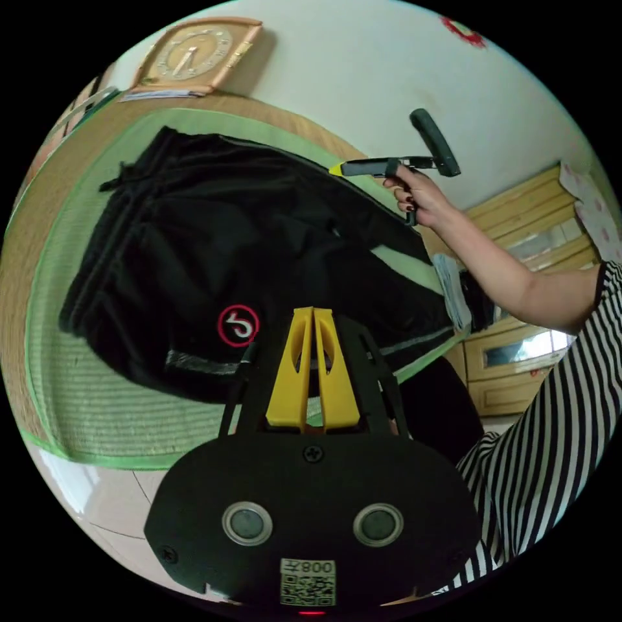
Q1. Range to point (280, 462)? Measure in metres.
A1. 0.044 m

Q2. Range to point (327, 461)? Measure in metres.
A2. 0.044 m

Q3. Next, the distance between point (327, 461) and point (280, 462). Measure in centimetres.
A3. 1.4 cm

